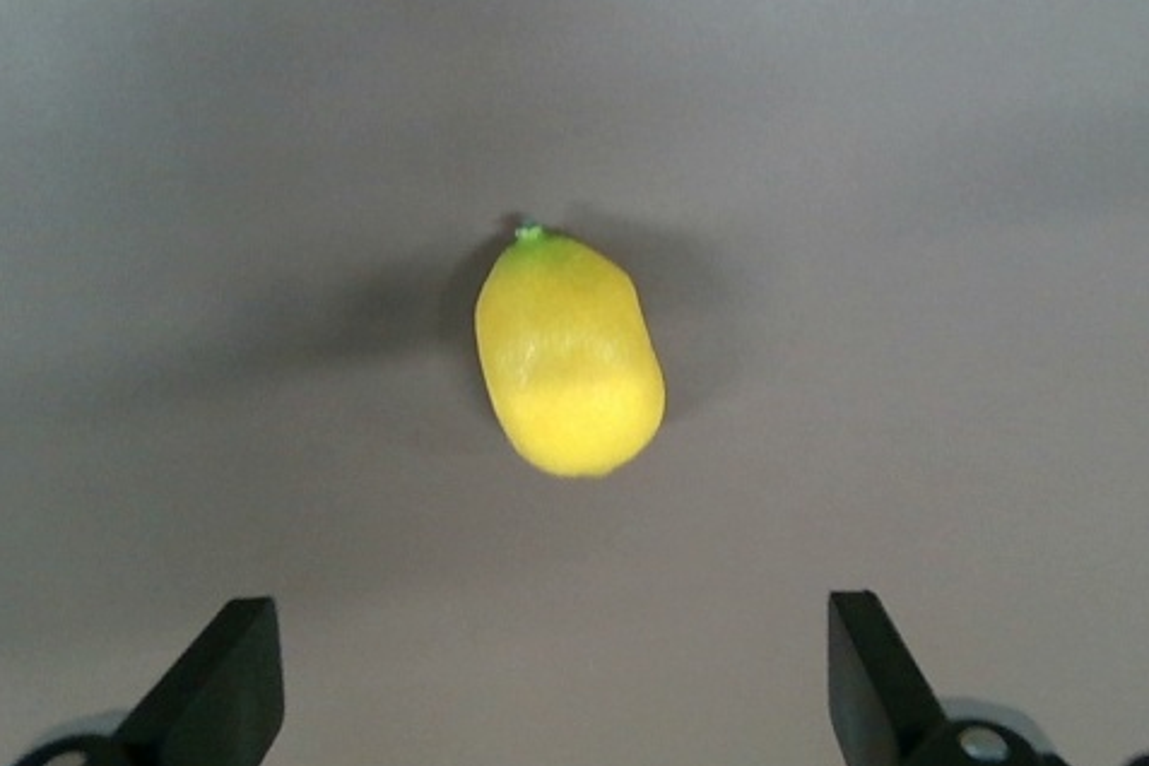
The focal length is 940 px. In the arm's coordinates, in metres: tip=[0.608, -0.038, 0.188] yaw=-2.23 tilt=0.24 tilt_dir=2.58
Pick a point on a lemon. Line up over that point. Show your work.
Lemon: pixel (567, 352)
Spot straight below the gripper: (568, 286)
Offset right in the image ≈ -0.001 m
Offset up in the image ≈ -0.018 m
Image right, in the arm's axes = (cos(yaw), sin(yaw)) = (cos(-2.23), sin(-2.23)) = (-0.612, -0.790)
Image up, in the arm's axes = (-sin(yaw), cos(yaw)) = (0.790, -0.612)
Move = offset right · image right + offset up · image up = -0.001 · (-0.612, -0.790) + (-0.018) · (0.790, -0.612) = (-0.014, 0.012) m
Target = tip + move = (0.608, -0.038) + (-0.014, 0.012) = (0.594, -0.026) m
Distance to move = √((-0.014)² + 0.012²) = 0.018 m
Lined up to begin with (within 0.02 m)? 0.018 < 0.02, so yes
